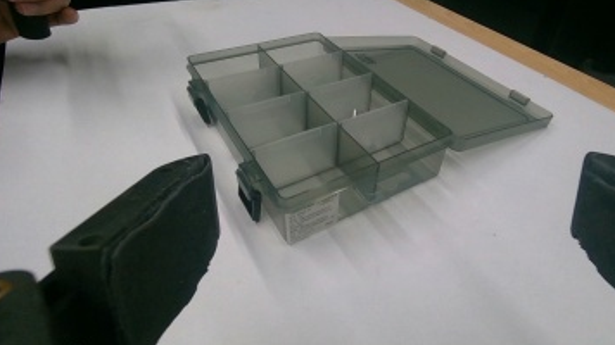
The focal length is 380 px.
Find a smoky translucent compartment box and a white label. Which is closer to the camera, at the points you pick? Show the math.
Smoky translucent compartment box: at (365, 131), depth ≈ 27.9 cm
White label: at (318, 216), depth ≈ 22.6 cm
Comparison: 22.6 < 27.9
Closer to the camera: white label
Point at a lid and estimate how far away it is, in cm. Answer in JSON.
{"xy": [484, 111], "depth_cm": 35.4}
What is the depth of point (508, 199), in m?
0.273
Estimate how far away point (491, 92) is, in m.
0.379
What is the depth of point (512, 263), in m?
0.231
